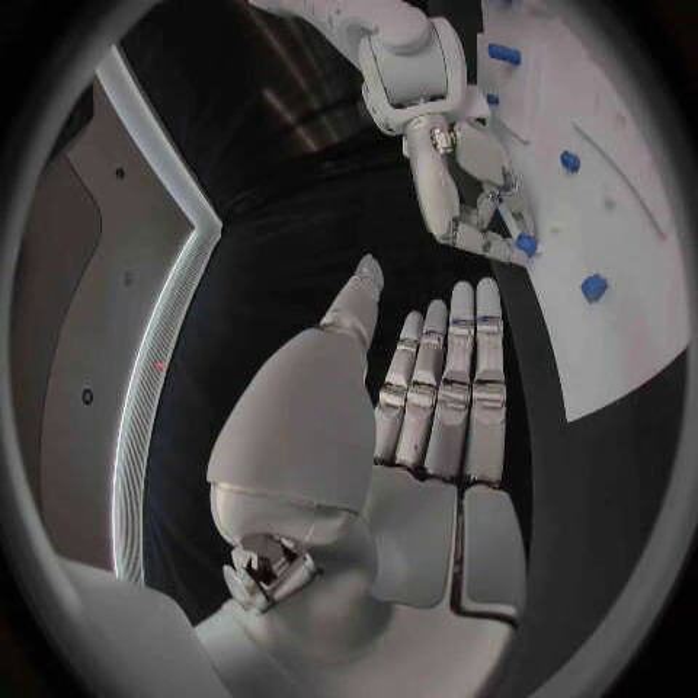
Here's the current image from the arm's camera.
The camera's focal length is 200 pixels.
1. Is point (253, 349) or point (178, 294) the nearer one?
point (253, 349)
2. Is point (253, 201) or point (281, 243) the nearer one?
point (281, 243)
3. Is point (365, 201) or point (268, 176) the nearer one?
point (365, 201)
